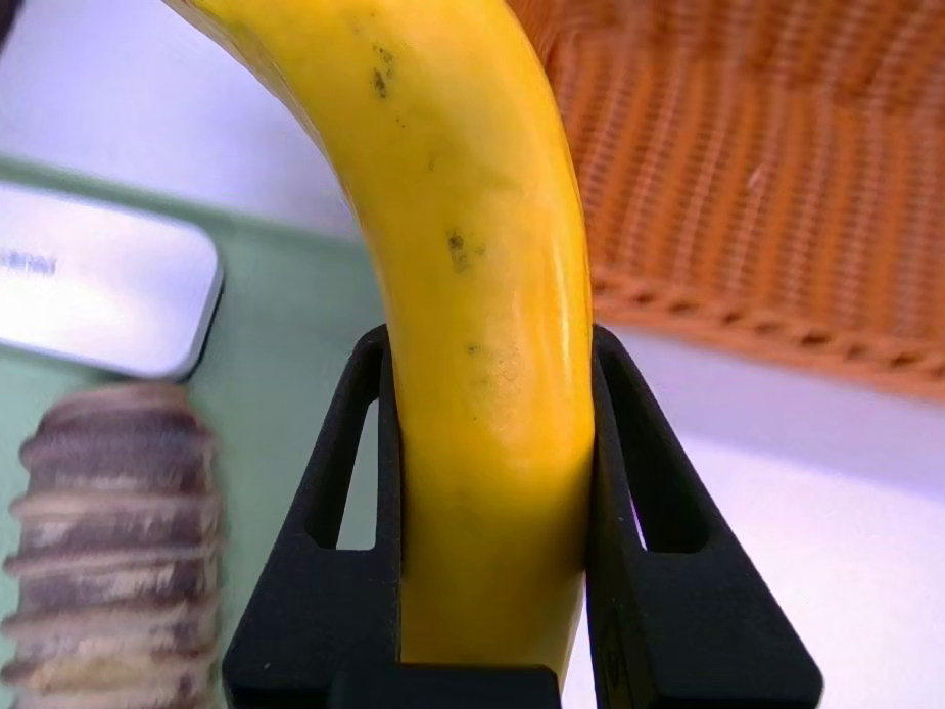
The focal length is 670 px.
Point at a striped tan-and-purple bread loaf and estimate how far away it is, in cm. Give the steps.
Location: (111, 629)
Opposite edges: (20, 545), (219, 553)
Size in the image = sqrt((219 - 20)^2 + (553 - 545)^2) = 199 px
Real size ≈ 6.5 cm
Depth = focal length * real size / size in the image = 670 * 6.5 / 199 = 21.9 cm
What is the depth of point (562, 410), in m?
0.085
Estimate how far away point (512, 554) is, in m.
0.089
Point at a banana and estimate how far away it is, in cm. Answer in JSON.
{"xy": [406, 78], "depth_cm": 7.6}
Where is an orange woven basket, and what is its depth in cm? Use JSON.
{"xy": [823, 141], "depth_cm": 28.4}
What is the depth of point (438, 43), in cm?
7.6
